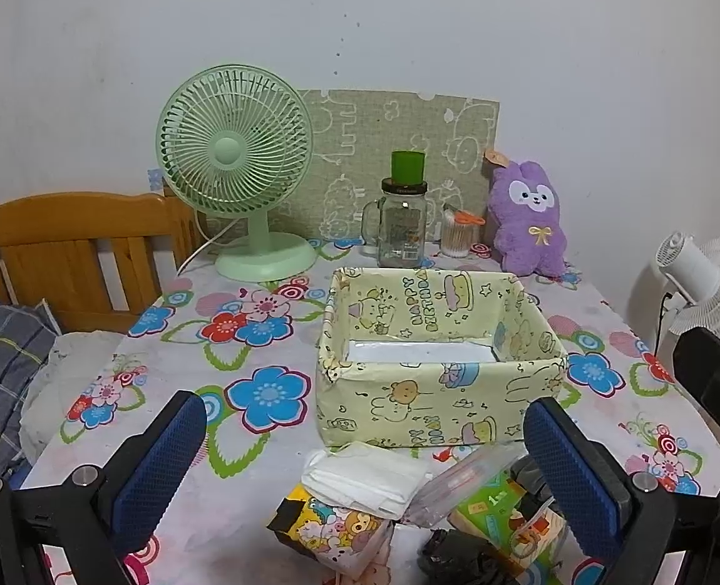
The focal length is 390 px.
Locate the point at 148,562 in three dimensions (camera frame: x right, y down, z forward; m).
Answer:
(-0.155, 0.198, 0.198)

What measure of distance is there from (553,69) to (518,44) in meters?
0.09

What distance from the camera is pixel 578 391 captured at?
14.48 inches

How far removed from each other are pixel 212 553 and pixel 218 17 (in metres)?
0.78

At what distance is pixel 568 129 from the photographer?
2.089ft

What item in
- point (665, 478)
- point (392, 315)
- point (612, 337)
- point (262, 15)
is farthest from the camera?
point (262, 15)

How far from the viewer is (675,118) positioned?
0.59 meters

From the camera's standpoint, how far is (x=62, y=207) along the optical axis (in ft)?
2.18

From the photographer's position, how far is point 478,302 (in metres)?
0.41

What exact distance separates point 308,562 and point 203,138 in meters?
0.47

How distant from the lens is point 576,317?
1.650 ft

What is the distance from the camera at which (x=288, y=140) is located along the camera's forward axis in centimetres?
46.0

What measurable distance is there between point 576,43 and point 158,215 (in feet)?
2.94

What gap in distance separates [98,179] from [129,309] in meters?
0.31

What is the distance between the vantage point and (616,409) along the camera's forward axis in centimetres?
33.6

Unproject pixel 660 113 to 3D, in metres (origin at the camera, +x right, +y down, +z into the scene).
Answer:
(0.670, -0.397, 0.594)

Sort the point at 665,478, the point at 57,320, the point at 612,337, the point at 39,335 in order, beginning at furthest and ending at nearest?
the point at 57,320, the point at 39,335, the point at 612,337, the point at 665,478

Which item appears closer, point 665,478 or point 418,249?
point 665,478

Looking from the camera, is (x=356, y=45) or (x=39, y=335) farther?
(x=39, y=335)

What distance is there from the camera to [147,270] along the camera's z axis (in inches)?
29.41

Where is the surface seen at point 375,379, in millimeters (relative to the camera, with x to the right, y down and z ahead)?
(11, 60, 262)

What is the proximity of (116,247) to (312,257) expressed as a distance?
46.5cm

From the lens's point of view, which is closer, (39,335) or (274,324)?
(274,324)
